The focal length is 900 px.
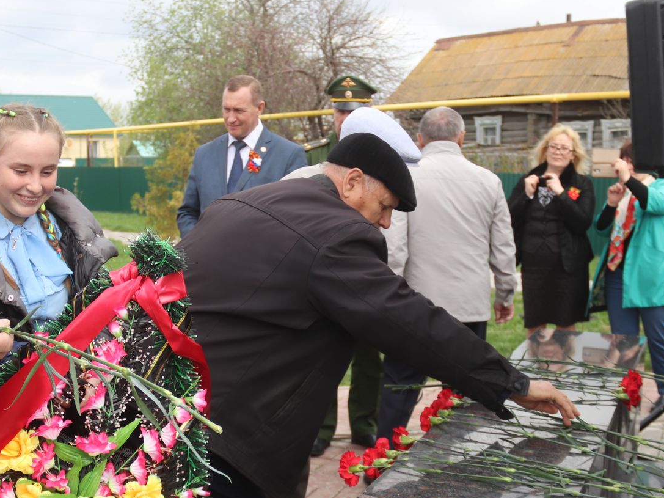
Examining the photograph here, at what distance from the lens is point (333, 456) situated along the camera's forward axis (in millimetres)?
5669

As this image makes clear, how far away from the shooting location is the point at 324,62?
22.0m

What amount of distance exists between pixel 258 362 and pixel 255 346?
51mm

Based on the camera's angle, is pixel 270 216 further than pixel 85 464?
Yes

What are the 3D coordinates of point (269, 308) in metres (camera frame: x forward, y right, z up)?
(2.84, -0.20, -0.19)

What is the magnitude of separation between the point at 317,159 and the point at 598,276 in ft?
7.79

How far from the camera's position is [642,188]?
22.0 ft

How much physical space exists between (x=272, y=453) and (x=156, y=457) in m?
0.86

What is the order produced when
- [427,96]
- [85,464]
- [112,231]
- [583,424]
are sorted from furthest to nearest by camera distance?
[427,96] → [112,231] → [583,424] → [85,464]

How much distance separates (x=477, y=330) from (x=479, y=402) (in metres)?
2.37

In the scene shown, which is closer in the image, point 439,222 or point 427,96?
point 439,222

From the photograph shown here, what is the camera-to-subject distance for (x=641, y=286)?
267 inches

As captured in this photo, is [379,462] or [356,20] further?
[356,20]

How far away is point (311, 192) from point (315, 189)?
0.08 ft

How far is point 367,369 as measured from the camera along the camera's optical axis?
5.90 metres

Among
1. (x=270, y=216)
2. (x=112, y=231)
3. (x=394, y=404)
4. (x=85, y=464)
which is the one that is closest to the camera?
(x=85, y=464)

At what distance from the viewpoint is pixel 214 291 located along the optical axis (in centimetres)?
290

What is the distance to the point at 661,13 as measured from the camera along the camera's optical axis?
19.0 ft

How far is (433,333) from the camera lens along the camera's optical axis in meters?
2.82

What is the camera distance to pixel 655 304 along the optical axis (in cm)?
674

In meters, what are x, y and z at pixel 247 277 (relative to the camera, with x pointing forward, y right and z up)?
(2.86, -0.27, -0.09)

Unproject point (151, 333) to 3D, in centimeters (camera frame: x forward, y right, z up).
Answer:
(224, -45, -21)

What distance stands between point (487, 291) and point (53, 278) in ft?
11.7
